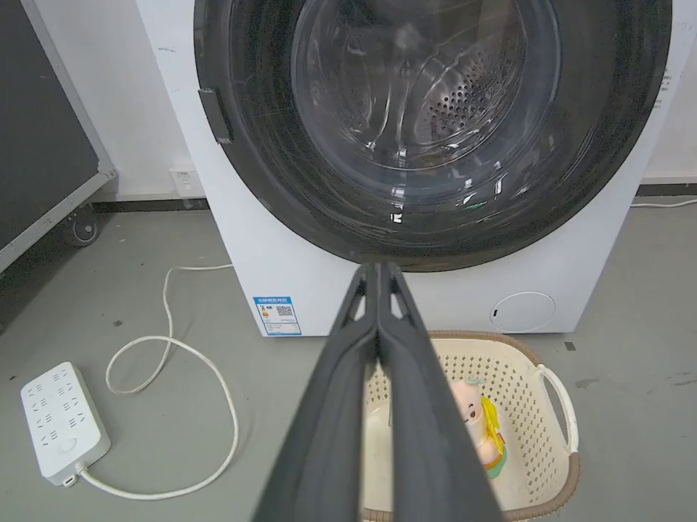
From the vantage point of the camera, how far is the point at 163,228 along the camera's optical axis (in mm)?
1178

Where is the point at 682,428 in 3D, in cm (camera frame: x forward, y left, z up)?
(50.2, -53.7, -27.4)

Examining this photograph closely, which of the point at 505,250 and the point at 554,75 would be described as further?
the point at 505,250

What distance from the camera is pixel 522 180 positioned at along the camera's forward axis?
42.0 centimetres

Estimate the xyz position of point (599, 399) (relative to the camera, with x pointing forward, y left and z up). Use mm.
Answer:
(564, -430, -241)

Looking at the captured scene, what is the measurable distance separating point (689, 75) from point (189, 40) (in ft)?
3.70

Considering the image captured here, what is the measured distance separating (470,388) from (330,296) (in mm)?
282

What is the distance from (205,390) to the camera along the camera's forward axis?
691mm

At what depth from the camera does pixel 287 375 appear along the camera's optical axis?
68.6cm

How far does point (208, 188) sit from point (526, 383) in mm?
532

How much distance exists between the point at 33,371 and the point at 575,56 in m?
1.10

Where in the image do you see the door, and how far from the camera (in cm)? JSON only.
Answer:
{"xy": [250, 179], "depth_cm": 46.1}

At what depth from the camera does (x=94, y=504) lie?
563mm

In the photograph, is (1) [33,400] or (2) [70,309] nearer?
(1) [33,400]

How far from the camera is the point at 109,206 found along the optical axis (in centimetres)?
126.9

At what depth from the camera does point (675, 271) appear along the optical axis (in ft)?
2.46

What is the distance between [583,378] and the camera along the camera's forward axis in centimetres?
59.6

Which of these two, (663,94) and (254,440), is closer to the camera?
(663,94)
